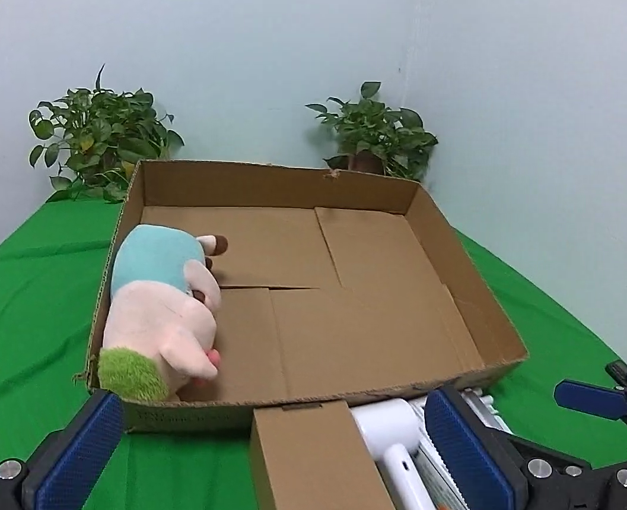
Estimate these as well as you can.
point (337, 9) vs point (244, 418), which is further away point (337, 9)
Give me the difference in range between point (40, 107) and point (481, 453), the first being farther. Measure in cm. 90.1 centimeters
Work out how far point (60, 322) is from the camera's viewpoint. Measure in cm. 33.0 centimeters
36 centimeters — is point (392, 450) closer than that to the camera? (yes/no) yes
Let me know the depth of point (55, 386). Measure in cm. 25.5 centimeters
